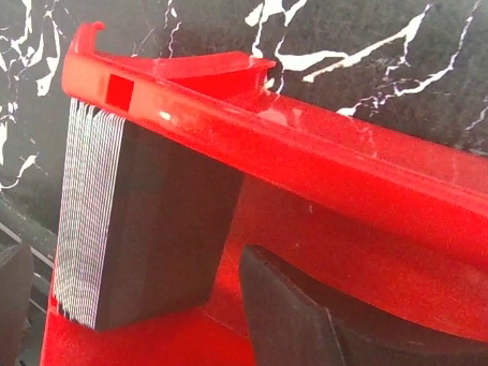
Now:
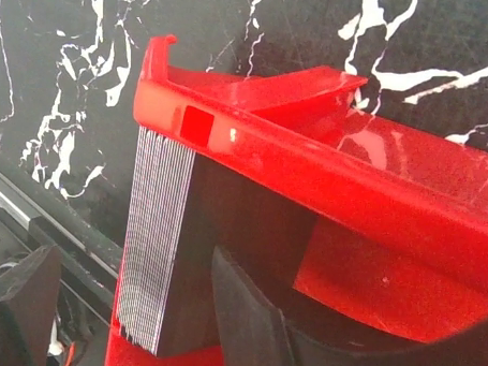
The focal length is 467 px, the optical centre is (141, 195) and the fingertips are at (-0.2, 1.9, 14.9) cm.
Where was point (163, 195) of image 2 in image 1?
[96, 170]
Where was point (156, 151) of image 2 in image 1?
[86, 129]
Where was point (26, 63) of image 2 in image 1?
out of view
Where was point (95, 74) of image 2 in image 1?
[26, 65]
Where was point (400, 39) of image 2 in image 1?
[296, 25]
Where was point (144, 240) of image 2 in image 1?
[77, 218]
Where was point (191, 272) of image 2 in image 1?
[124, 245]
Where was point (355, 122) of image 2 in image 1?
[263, 101]
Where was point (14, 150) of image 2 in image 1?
out of view
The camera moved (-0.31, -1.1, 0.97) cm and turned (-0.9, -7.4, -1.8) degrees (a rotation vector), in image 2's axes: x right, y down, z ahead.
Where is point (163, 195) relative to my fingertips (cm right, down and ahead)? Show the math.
Same point in image 1: (96, 170)
Lens distortion: small
Corrected for the turn = (96, 170) rotated by (0.9, 7.4, 1.8) degrees = (157, 162)
Disparity in y = 162 - 195 = -33 px
Pixels from centre = 162 - 195 = -33 px
Depth = (focal length × move down - pixels from centre × move ahead) / disparity = (467 × (-1.1) - (-33) × 0.97) / (-33) = (-513.7 - (-32.01)) / (-33) = -481.69 / (-33) = 14.6 cm
Right of the camera = (x - centre x) × depth / focal length = (163 - 141) × 14.6 / 467 = 0.7 cm
Down from the camera = (y - centre y) × depth / focal length = (195 - 195) × 14.6 / 467 = 0.0 cm
Offset = (right, down, depth) - fingertips = (0.7, 0.0, 14.6) - (-0.2, 1.9, 14.9) = (0.9, -1.9, -0.3) cm
If I closed now, would that point be between the fingertips? maybe
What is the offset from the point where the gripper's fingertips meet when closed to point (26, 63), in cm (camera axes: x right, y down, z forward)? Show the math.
Same point in image 1: out of view, so can't triangulate
Depth ≈ 25.6 cm
Right of the camera = (x - centre x) × depth / focal length = (26 - 141) × 25.6 / 467 = -6.3 cm
Down from the camera = (y - centre y) × depth / focal length = (63 - 195) × 25.6 / 467 = -7.2 cm
Offset = (right, down, depth) - fingertips = (-6.3, -7.2, 25.6) - (-0.2, 1.9, 14.9) = (-6.1, -9.1, 10.7) cm
If I closed now, would that point be between the fingertips? no
